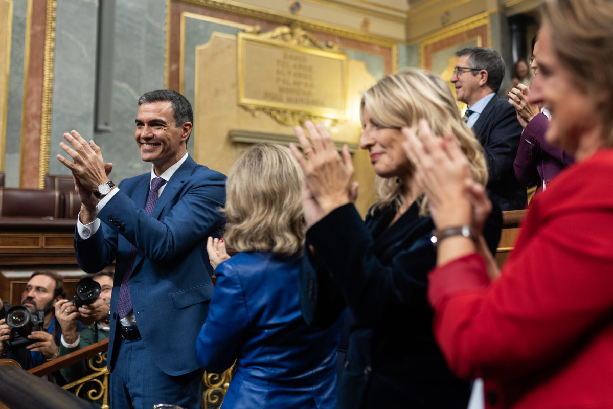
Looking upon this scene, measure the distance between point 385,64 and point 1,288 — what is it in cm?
717

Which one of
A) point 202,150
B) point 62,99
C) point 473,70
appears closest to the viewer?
point 473,70

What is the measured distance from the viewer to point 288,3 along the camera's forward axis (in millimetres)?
8602

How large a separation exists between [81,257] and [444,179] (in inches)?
63.6

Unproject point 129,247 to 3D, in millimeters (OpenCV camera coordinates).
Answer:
(-656, 160, 2117)

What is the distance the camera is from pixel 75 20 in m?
6.62

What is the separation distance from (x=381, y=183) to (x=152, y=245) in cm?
86

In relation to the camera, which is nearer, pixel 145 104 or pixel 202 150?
pixel 145 104

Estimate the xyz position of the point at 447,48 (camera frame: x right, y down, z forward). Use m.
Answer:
(2.24, -2.47, 9.10)

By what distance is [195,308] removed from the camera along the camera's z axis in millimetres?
1980

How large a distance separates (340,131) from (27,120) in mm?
4446

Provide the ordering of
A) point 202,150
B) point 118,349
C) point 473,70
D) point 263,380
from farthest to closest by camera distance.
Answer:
point 202,150, point 473,70, point 118,349, point 263,380

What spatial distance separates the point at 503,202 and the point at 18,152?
5699 millimetres

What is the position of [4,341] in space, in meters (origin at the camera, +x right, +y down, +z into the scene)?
(-1.40, 0.64, 2.66)

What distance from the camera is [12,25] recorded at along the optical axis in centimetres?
653

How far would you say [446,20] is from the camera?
9.11 meters

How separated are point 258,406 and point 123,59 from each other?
6.34 metres

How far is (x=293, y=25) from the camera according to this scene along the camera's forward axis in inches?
339

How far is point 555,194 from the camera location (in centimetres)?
73

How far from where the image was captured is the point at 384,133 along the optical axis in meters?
1.22

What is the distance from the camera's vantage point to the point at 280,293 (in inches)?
59.0

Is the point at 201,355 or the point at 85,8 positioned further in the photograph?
the point at 85,8

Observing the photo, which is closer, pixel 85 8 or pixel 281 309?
pixel 281 309
